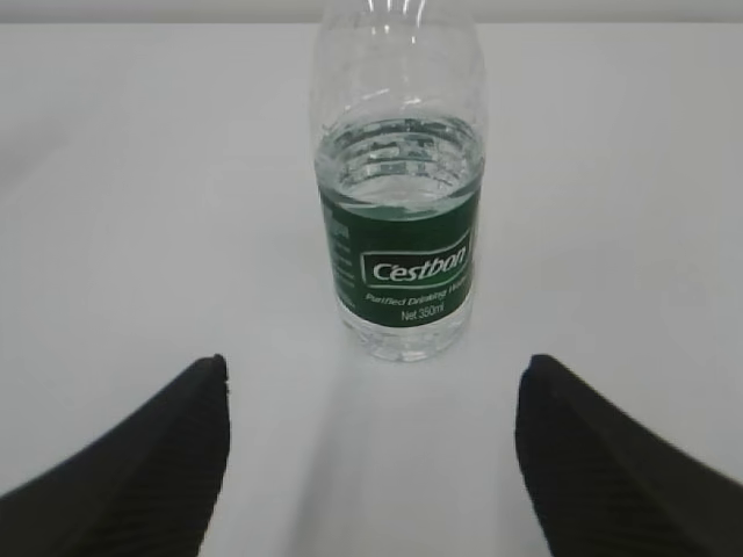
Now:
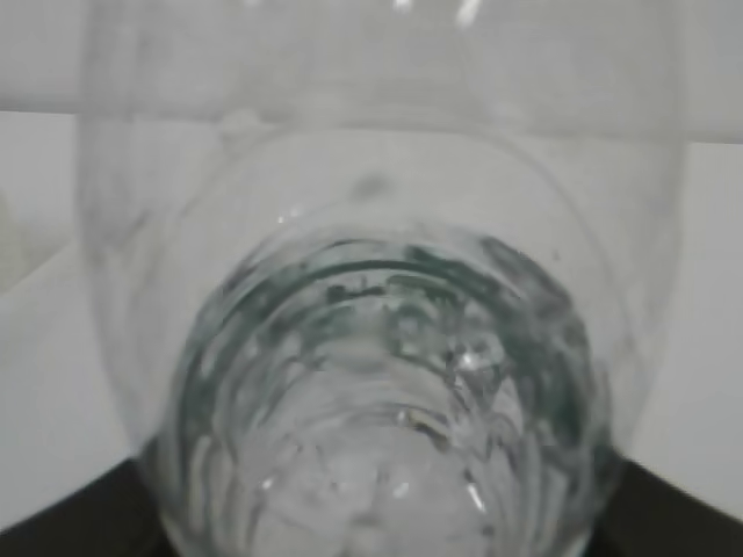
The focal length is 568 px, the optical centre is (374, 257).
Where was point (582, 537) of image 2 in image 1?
on the gripper
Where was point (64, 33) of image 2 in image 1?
out of view
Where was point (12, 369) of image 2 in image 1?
out of view
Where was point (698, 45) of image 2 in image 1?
out of view
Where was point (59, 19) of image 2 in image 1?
out of view
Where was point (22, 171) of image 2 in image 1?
out of view
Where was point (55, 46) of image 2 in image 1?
out of view
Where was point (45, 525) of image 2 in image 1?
on the gripper
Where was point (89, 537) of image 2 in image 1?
on the gripper
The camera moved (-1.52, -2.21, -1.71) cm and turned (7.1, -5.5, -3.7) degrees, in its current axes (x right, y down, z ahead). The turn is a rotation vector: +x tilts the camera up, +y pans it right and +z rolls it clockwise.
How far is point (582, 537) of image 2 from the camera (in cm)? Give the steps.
In image 1: it moves with the camera, so can't triangulate
Estimated depth ~ 6.7 cm
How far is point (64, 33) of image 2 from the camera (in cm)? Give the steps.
In image 1: out of view, so can't triangulate
Estimated depth ~ 52.1 cm
